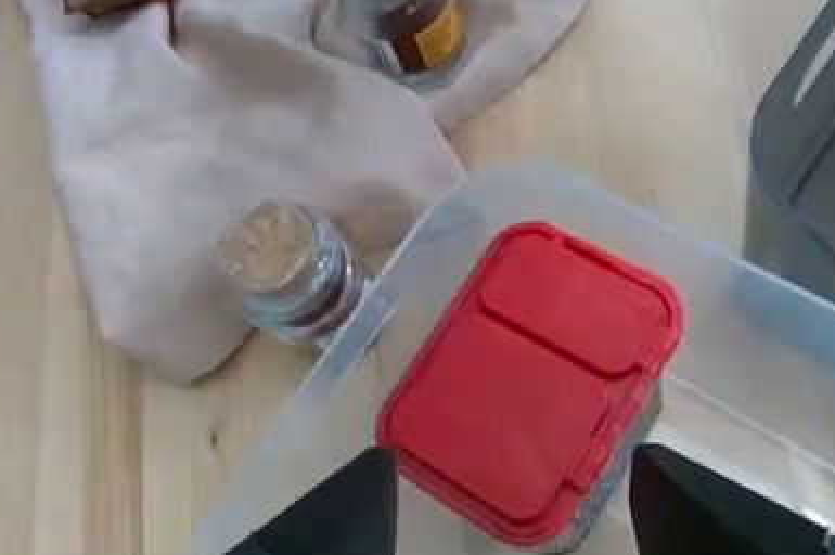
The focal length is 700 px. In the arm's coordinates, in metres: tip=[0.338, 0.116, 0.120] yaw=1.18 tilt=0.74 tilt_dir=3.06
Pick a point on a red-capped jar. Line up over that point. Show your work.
Red-capped jar: pixel (521, 408)
Where the gripper would land: (550, 501)
Offset right in the picture ≈ -0.006 m
Offset up in the picture ≈ 0.019 m
Picture right, in the arm's axes = (cos(yaw), sin(yaw)) = (cos(1.18), sin(1.18)) = (0.381, 0.925)
Picture up, in the arm's axes = (-sin(yaw), cos(yaw)) = (-0.925, 0.381)
Move = offset right × picture right + offset up × picture up = -0.006 × (0.381, 0.925) + 0.019 × (-0.925, 0.381) = (-0.020, 0.002) m
Target = tip + move = (0.338, 0.116) + (-0.020, 0.002) = (0.318, 0.118) m
Length of the move = √((-0.020)² + 0.002²) = 0.02010 m
Already lined up (within 0.02 m)? 0.02010 ≥ 0.02, so no
